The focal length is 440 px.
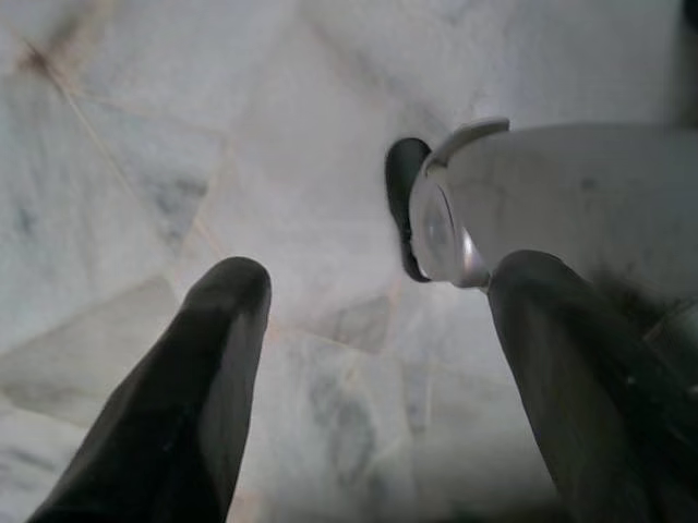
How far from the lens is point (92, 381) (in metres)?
0.657

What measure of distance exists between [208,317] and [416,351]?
0.585 metres

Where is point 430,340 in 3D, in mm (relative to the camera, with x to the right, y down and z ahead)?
(118, 112, 628)

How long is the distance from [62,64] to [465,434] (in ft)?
2.438

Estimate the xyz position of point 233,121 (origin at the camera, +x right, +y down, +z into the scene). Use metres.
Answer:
(-0.142, -0.176, 0.556)

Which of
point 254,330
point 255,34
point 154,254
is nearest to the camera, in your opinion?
point 254,330

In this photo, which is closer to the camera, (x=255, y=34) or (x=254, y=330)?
(x=254, y=330)

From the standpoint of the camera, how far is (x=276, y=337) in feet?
2.050

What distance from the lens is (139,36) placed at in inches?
20.97

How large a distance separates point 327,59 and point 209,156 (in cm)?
19.1

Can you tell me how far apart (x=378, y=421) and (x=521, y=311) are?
0.623m

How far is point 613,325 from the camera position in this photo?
0.069 meters

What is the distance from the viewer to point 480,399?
65.3 centimetres

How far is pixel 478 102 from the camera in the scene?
0.546 m

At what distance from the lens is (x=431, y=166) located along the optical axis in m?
0.351

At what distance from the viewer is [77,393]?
0.664m

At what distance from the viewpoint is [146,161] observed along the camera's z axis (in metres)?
0.571

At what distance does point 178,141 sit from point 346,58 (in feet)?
0.770

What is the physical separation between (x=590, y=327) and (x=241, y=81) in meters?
0.555

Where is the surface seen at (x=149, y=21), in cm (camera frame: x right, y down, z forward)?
(-23.5, -28.8, 52.8)

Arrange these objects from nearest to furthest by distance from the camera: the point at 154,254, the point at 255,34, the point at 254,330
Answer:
the point at 254,330, the point at 255,34, the point at 154,254

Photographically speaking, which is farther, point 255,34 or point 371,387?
point 371,387

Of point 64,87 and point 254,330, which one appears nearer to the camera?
point 254,330
